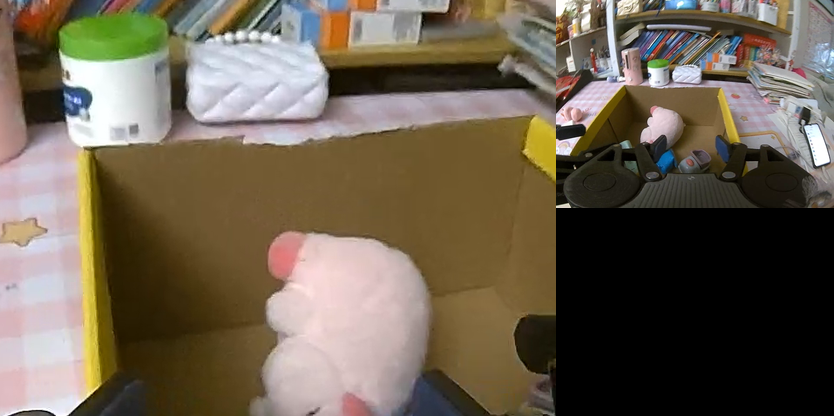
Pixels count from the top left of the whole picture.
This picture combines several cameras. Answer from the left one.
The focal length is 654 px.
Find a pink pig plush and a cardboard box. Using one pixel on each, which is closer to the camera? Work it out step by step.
Pink pig plush: pixel (348, 333), depth ≈ 27.3 cm
Cardboard box: pixel (322, 194), depth ≈ 32.5 cm
Comparison: 27.3 < 32.5
Answer: pink pig plush
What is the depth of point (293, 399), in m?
0.263
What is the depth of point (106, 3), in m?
0.631
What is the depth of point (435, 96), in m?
0.687
